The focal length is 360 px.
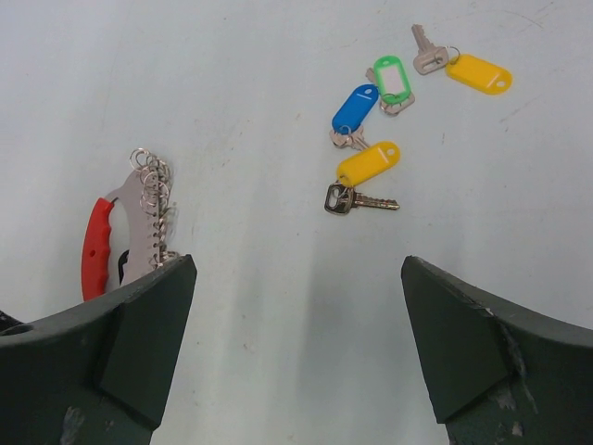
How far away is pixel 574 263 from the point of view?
20.3 cm

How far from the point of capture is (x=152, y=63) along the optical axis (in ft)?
1.341

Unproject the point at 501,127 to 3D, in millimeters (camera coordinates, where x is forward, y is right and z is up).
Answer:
(244, 137, 67)

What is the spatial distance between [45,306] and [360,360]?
29.6 cm

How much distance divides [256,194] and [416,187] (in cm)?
12.4

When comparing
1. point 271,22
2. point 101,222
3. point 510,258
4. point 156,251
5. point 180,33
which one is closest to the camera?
point 510,258

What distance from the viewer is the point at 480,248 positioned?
223 millimetres

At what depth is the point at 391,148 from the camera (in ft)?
0.869

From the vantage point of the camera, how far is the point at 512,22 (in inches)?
10.61

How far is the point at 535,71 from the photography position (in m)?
0.250

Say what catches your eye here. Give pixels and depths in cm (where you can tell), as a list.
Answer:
- keys (369, 163): 26.3 cm
- keyring (125, 227)

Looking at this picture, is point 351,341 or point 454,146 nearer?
point 351,341

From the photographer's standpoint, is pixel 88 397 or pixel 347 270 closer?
pixel 88 397

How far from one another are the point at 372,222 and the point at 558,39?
18.4cm

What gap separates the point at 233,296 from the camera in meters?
0.270

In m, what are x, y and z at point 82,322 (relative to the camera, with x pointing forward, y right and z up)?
(0.082, -0.050, -0.022)

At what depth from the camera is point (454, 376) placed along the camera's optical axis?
0.101m

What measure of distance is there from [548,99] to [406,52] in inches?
4.40
